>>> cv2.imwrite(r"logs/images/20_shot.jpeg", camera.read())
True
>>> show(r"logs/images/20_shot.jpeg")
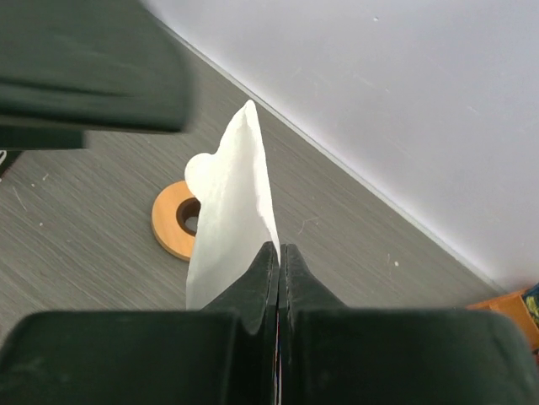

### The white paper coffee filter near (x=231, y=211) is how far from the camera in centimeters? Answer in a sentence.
The white paper coffee filter near (x=231, y=211) lies at roughly 14.8cm from the camera.

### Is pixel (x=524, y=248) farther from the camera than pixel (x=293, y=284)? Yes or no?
yes

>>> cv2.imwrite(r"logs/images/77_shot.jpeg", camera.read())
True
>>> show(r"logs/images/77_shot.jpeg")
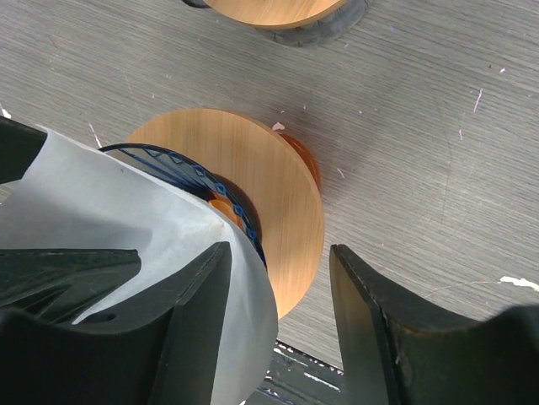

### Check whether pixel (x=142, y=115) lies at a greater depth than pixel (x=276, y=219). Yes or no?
yes

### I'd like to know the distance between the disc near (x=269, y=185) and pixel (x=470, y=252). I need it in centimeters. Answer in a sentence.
The actual distance between the disc near (x=269, y=185) and pixel (x=470, y=252) is close to 20.7cm.

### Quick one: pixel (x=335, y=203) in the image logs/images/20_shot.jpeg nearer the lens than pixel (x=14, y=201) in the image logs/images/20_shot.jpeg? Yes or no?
no

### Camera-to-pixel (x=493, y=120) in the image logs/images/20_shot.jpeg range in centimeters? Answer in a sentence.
The camera is separated from pixel (x=493, y=120) in the image logs/images/20_shot.jpeg by 52.6cm.

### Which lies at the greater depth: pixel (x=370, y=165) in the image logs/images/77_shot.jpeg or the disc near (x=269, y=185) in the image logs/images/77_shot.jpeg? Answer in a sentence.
Of pixel (x=370, y=165) in the image logs/images/77_shot.jpeg and the disc near (x=269, y=185) in the image logs/images/77_shot.jpeg, the one with the larger depth is pixel (x=370, y=165) in the image logs/images/77_shot.jpeg.

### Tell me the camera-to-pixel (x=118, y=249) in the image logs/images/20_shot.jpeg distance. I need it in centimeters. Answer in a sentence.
The camera sees pixel (x=118, y=249) in the image logs/images/20_shot.jpeg at a depth of 45.0cm.

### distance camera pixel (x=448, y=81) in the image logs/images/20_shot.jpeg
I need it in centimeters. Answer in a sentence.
Measured from the camera, pixel (x=448, y=81) in the image logs/images/20_shot.jpeg is 53.0cm away.

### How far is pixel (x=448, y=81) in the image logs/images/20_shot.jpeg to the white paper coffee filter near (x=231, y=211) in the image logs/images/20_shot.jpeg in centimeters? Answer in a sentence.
The actual distance between pixel (x=448, y=81) in the image logs/images/20_shot.jpeg and the white paper coffee filter near (x=231, y=211) in the image logs/images/20_shot.jpeg is close to 50.8cm.

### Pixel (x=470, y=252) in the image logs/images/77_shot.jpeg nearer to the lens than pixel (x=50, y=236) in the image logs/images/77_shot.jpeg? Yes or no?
no

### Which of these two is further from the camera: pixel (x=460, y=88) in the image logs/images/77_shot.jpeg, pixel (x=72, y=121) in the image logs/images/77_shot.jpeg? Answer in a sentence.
Depth comparison of pixel (x=460, y=88) in the image logs/images/77_shot.jpeg and pixel (x=72, y=121) in the image logs/images/77_shot.jpeg: the farther is pixel (x=72, y=121) in the image logs/images/77_shot.jpeg.

